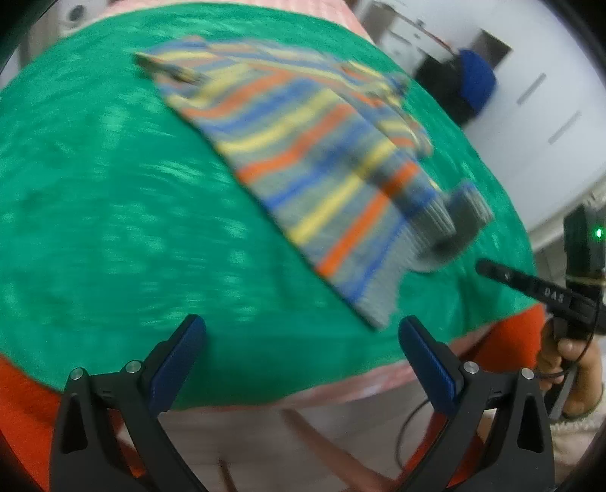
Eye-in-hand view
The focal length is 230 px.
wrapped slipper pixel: no wrapped slipper in view
